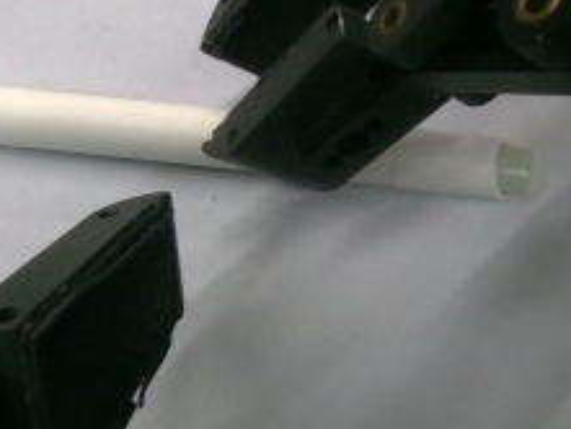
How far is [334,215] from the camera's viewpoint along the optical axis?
0.122m

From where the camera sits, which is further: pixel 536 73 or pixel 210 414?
pixel 210 414

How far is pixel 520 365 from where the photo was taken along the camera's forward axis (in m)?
0.105

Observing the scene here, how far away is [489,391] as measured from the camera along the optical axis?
10.4 cm

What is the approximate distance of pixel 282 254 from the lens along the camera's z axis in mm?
120

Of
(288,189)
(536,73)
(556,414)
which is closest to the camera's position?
(536,73)

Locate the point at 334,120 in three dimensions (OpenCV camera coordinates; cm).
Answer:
(0.8, -1.5, 9.1)

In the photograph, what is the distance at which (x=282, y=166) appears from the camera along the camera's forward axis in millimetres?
102

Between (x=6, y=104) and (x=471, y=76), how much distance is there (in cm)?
10.4

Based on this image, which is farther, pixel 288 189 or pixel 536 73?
pixel 288 189

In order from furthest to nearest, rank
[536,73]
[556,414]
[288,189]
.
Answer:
[288,189]
[556,414]
[536,73]

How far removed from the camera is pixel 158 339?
86 millimetres

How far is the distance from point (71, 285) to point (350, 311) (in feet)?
0.196

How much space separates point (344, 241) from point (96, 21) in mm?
88

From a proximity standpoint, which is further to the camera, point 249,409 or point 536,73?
point 249,409

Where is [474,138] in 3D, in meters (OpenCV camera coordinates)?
(0.039, -0.016, 0.112)

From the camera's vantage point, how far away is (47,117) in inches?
5.08

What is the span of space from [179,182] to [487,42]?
0.263 feet

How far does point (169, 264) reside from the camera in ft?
0.293

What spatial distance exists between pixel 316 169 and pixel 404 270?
3.0 cm

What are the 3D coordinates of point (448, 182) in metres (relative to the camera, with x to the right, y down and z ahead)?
(0.034, -0.007, 0.112)

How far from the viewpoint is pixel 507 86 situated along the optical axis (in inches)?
2.66

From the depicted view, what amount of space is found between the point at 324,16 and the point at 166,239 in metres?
0.041
